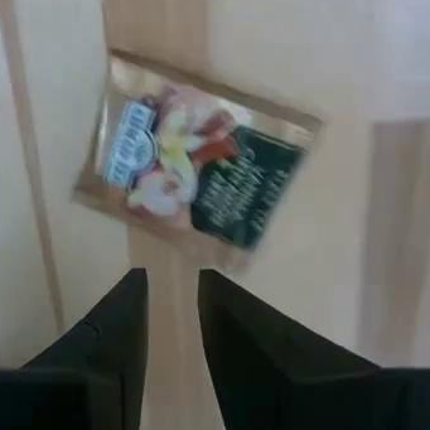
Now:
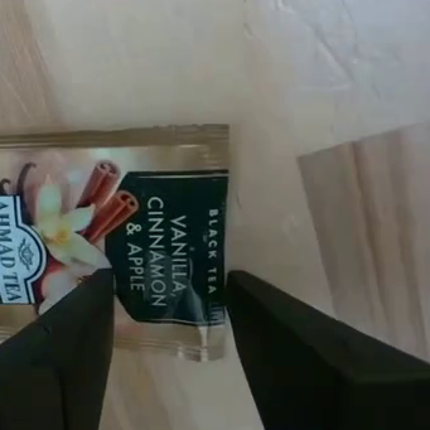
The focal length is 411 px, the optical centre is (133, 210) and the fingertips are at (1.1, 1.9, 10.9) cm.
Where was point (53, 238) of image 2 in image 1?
[166, 149]
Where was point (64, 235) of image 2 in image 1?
[175, 150]
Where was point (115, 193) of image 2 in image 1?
[225, 136]
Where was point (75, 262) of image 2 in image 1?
[173, 172]
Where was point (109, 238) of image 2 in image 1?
[205, 164]
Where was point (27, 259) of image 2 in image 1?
[140, 156]
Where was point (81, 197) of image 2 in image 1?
[199, 128]
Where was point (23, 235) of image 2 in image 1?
[145, 138]
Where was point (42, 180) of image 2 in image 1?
[176, 106]
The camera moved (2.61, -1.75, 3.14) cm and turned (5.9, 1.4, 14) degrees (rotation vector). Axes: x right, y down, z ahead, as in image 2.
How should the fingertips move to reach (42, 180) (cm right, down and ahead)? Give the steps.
Match in image 1: (176, 106)
Lens distortion: small
Corrected for the turn = (176, 106) rotated by (-5.9, -1.4, -14) degrees = (144, 144)
Shift in x = 144 - 42 = 102 px
Pixels from centre = 144 - 133 = 11 px
Depth = (focal length * move right - pixels from centre * move ahead) / shift = (411 * 2.61 - 11 * 3.14) / 102 = (1072.71 - 34.54) / 102 = 1038.17 / 102 = 10.2 cm
Right of the camera = (x - centre x) * depth / focal length = (42 - 133) * 10.2 / 411 = -2.3 cm
Down from the camera = (y - centre y) * depth / focal length = (180 - 210) * 10.2 / 411 = -0.7 cm
Offset = (right, down, depth) - fingertips = (-2.3, -0.7, 10.2) - (1.1, 1.9, 10.9) = (-3.4, -2.6, -0.7) cm
Is that point where the fingertips would close? no
